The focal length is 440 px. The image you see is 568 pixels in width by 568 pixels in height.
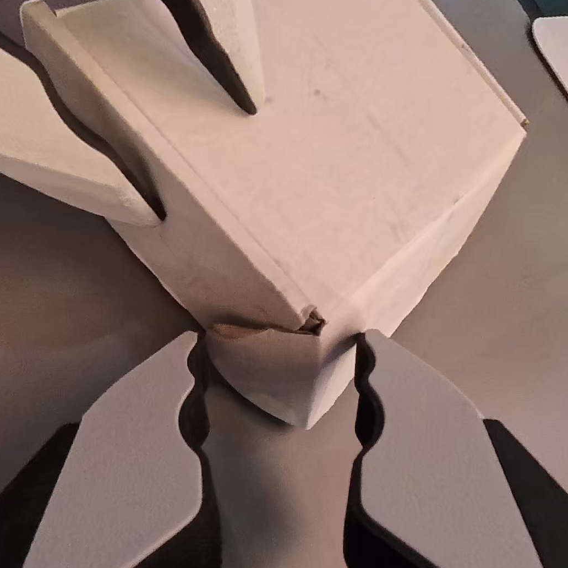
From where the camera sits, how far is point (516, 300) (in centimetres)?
23.9

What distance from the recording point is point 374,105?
0.535 feet

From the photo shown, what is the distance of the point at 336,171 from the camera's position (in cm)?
14.2

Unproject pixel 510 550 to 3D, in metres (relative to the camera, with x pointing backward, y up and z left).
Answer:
(-0.061, -0.041, -0.035)

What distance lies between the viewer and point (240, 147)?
131mm

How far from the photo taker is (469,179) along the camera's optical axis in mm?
168

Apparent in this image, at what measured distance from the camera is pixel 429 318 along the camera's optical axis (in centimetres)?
20.7

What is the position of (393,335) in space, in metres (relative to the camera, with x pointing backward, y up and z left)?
(-0.194, -0.025, -0.048)

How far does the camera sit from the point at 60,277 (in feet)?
0.48

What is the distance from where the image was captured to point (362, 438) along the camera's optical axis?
0.10 m

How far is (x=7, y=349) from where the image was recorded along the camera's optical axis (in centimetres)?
13.0

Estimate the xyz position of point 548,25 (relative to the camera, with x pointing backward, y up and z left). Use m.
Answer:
(-0.394, 0.198, -0.211)
